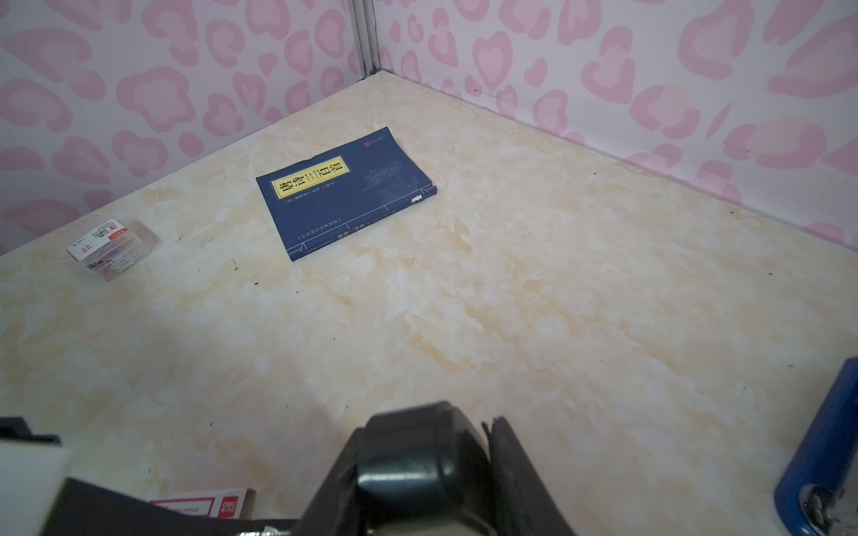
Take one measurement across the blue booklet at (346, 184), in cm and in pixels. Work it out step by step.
Physical size ≈ 18.2 cm
Opposite edges: (274, 219), (407, 156)
Apparent size = sqrt((407 - 274)^2 + (219 - 156)^2) = 147 px
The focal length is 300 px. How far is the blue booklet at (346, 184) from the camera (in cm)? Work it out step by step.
Distance = focal length * physical size / apparent size = 300 * 18.2 / 147 = 37.1 cm
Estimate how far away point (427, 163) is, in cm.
41.2
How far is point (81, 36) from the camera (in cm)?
37.0
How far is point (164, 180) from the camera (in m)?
0.41
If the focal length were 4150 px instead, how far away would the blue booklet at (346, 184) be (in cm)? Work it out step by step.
Distance = focal length * physical size / apparent size = 4150 * 18.2 / 147 = 513.8 cm
